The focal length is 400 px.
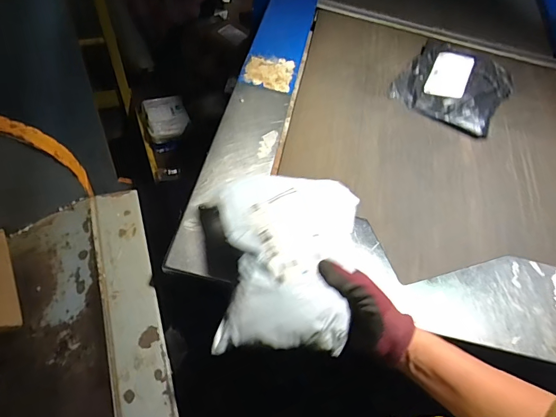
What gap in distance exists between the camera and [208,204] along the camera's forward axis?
0.587m

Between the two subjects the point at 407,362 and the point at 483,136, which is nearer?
the point at 407,362

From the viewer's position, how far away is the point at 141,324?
523 mm

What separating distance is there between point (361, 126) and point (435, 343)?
1.514ft

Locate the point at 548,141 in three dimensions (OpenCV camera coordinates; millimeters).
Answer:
(554, -137, 817)

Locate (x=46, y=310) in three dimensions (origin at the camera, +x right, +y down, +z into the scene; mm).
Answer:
(-320, 141, 550)

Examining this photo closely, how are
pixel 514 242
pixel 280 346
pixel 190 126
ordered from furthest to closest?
1. pixel 190 126
2. pixel 514 242
3. pixel 280 346

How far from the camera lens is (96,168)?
1.512 m

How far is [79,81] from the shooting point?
1333mm

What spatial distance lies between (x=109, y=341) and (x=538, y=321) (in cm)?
57.7

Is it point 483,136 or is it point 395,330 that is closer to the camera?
point 395,330

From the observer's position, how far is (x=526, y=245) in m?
0.676

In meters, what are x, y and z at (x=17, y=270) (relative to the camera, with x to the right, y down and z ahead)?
(-0.384, 0.091, 0.585)

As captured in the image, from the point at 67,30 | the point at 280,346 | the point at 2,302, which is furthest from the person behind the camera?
the point at 67,30

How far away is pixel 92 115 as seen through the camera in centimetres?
140.9

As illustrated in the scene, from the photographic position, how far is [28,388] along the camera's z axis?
51.1cm

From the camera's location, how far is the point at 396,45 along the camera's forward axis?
94.0cm

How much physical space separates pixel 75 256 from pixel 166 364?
0.210m

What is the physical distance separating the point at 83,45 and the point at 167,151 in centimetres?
49.4

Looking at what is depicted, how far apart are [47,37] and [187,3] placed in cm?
73.2

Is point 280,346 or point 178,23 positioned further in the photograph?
point 178,23

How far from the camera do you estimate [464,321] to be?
0.545 m

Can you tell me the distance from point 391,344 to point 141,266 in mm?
350
